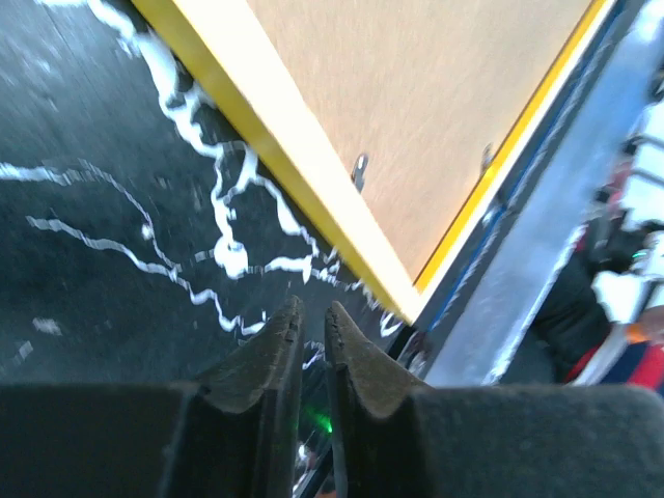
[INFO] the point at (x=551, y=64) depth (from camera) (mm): 316
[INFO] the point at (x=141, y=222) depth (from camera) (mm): 130
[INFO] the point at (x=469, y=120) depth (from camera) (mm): 250
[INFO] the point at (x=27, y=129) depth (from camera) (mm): 99
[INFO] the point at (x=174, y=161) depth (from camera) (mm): 131
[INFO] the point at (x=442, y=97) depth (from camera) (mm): 218
